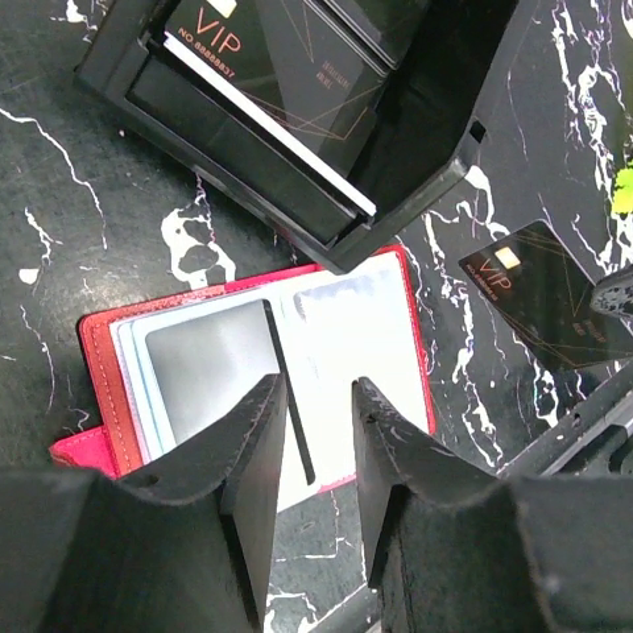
Would tapping the dark VIP card at column 525, row 273 from the right move it closer to the middle of the image?
A. no
B. yes
B.
A stop to keep the dark VIP card at column 525, row 273 from being dragged toward the gripper should go on which side of the dark VIP card at column 525, row 273, right or left, in the camera's view?
A. right
B. left
B.
